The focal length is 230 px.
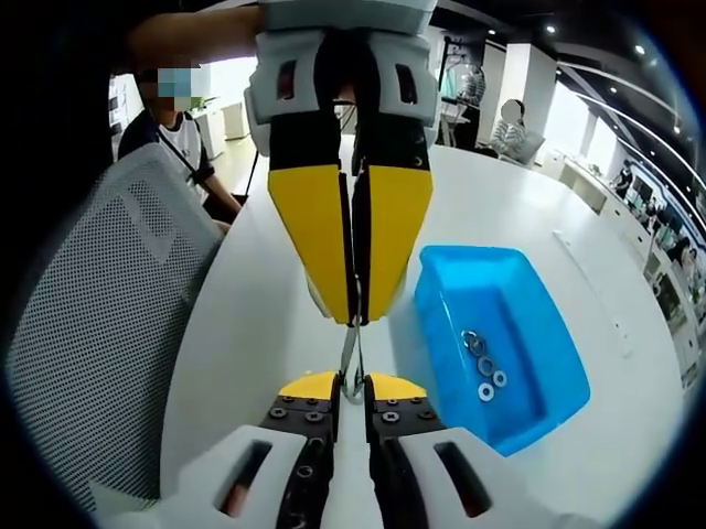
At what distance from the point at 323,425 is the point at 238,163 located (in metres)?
2.947

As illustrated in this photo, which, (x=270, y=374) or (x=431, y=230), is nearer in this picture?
(x=270, y=374)

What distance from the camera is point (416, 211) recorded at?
6.6cm

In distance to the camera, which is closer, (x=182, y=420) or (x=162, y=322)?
(x=182, y=420)

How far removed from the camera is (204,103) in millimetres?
2416

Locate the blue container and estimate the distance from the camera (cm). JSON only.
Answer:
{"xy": [470, 256], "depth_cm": 19.6}

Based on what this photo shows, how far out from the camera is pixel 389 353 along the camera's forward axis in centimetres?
17.6

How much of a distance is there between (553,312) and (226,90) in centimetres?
468.0

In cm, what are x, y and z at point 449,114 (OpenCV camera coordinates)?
(85.7, -140.9, 163.8)

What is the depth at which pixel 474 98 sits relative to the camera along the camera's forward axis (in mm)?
1454

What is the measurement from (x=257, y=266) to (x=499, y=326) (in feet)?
0.836

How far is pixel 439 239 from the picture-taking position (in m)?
0.284

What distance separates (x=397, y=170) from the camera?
0.065 m

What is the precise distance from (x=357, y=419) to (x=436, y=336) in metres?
0.084

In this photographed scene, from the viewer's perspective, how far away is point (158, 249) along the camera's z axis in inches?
6.96

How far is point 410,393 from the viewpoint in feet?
0.289

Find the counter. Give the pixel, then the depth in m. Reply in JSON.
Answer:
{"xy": [249, 330], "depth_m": 0.180}

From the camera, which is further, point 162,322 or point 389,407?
point 162,322

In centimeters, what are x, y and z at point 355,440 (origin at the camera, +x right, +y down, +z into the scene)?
(0.1, 11.6, 12.7)
